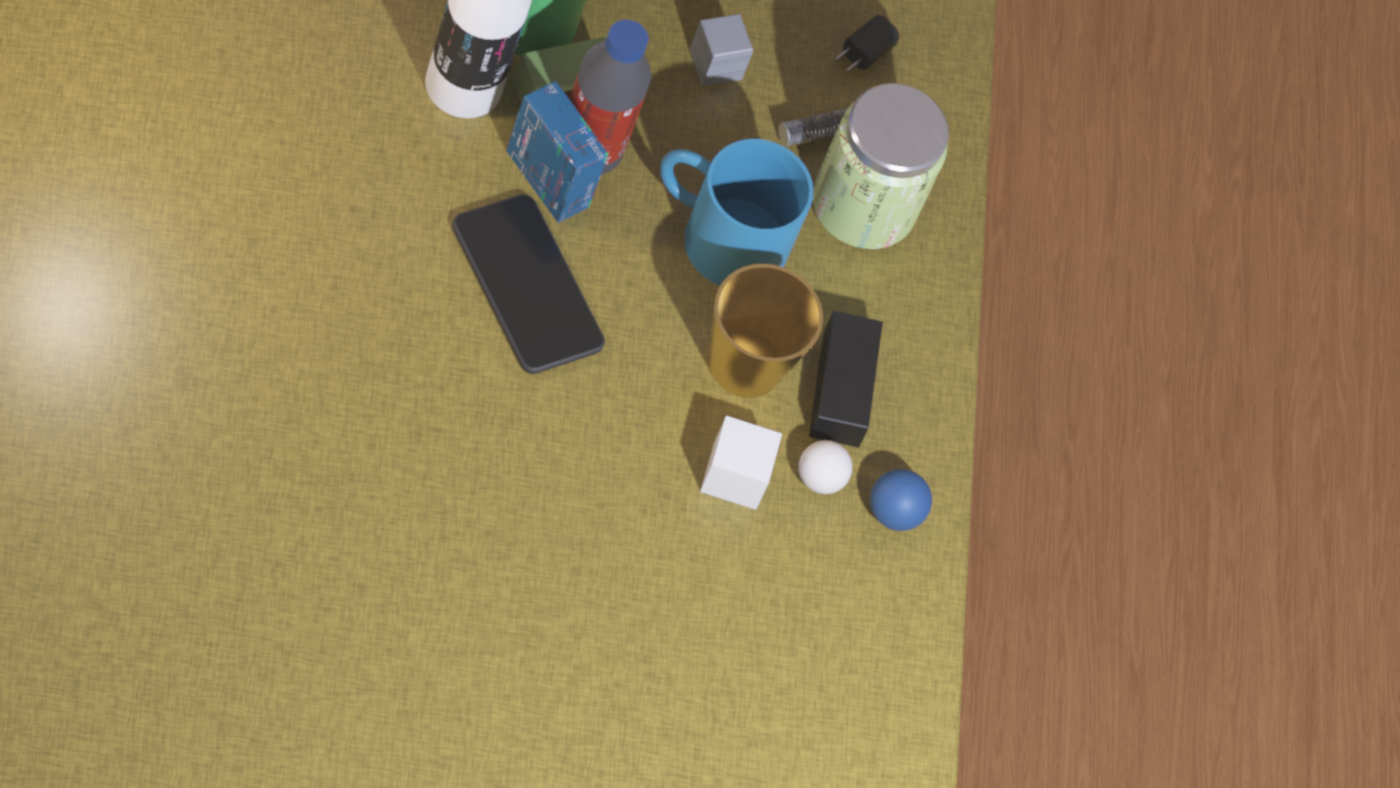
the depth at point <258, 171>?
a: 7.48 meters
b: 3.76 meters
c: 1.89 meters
b: 3.76 meters
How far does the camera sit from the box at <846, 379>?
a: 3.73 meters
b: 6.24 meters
a: 3.73 meters
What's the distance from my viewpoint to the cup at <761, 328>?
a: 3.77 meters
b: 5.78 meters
a: 3.77 meters
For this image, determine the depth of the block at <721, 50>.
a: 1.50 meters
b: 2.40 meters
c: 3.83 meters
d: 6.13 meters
c: 3.83 meters
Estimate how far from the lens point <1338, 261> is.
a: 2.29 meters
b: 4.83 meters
b: 4.83 meters
